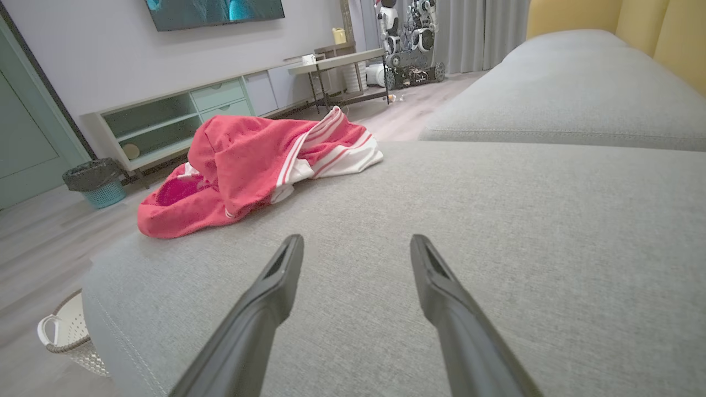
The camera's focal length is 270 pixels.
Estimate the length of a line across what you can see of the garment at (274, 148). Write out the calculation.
True size ≈ 32.6 cm
Opposite edges: (142, 202), (346, 120)
Size in the image = √((346 − 142)² + (202 − 120)²) = 220 px
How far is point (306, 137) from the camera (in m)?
0.363
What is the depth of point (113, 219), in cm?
143.1
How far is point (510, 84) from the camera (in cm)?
71.5
